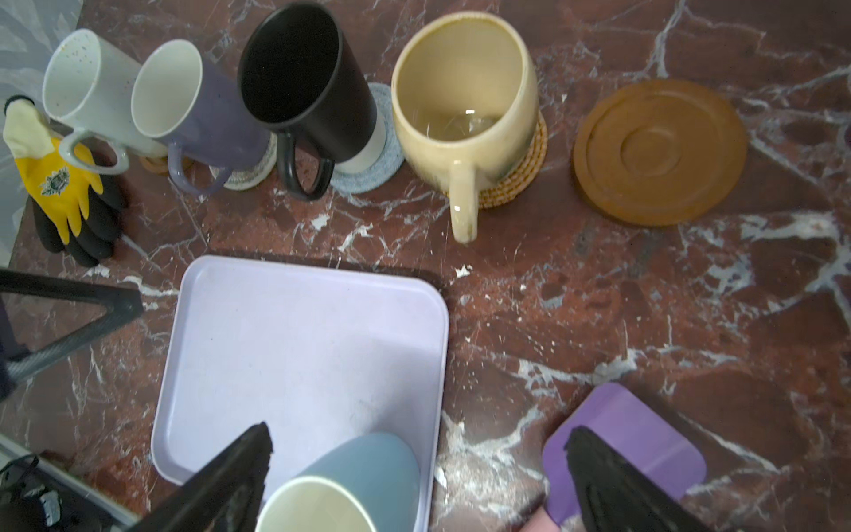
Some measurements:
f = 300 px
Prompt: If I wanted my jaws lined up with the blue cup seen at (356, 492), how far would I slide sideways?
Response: left: 3.0 centimetres

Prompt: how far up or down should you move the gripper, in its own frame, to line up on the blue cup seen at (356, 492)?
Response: down: 8.5 centimetres

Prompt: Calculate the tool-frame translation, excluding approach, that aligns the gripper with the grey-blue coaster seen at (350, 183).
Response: left: 6.1 centimetres; up: 2.2 centimetres

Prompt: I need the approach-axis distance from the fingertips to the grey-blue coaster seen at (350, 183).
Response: approximately 24.6 centimetres

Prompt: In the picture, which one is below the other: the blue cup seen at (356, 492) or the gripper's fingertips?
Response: the blue cup seen at (356, 492)

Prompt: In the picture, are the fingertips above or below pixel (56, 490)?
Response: above

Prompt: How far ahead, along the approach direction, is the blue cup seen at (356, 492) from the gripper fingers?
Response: approximately 3.2 centimetres

